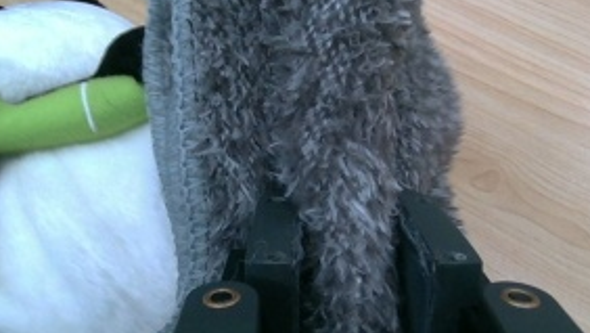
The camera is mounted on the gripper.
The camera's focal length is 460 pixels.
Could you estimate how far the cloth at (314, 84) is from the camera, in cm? About 9.6 centimetres.
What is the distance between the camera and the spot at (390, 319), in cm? Maybe 8.0 centimetres.
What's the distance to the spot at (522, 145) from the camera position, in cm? About 23.4 centimetres from the camera.
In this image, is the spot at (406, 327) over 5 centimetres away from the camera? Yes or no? Yes
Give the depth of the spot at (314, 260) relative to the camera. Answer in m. It's about 0.085 metres away.
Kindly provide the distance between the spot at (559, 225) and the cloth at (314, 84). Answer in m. My estimate is 0.171 metres.
